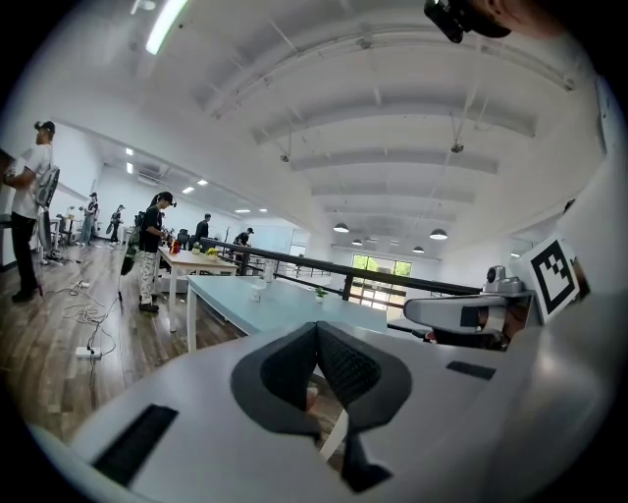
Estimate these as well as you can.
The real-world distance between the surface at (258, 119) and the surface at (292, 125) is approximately 0.87 m.
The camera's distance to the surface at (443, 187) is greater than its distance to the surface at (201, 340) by 2.26 m.
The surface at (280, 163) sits 3.97 m from the camera.
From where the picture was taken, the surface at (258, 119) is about 2.41 m away.
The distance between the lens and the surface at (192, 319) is 0.84 m.
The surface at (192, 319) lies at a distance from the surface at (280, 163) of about 4.41 m.
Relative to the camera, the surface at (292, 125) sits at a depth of 2.32 m.
